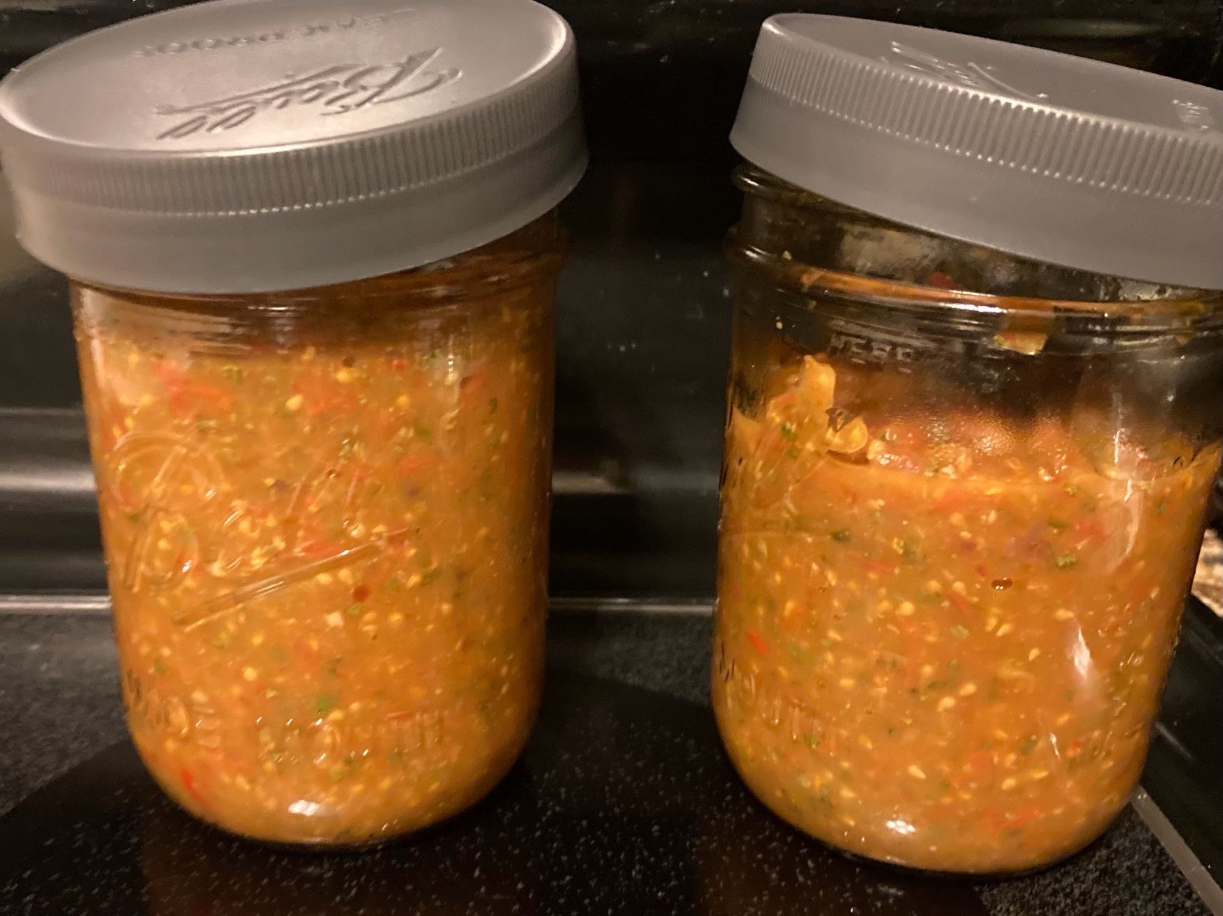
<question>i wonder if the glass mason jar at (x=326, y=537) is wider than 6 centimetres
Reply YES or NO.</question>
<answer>YES</answer>
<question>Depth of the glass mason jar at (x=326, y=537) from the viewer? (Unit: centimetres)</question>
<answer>27.9</answer>
